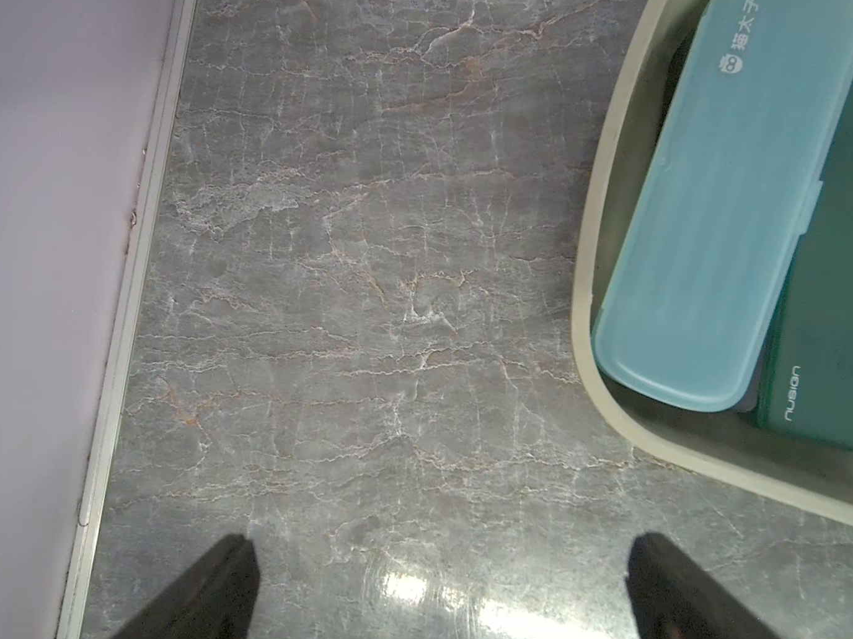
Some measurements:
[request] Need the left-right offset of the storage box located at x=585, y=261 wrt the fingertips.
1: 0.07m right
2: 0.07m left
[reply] 1
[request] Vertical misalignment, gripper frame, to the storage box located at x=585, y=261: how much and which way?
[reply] 0.02m up
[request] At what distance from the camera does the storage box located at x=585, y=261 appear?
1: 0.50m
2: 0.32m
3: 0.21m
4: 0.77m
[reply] 3
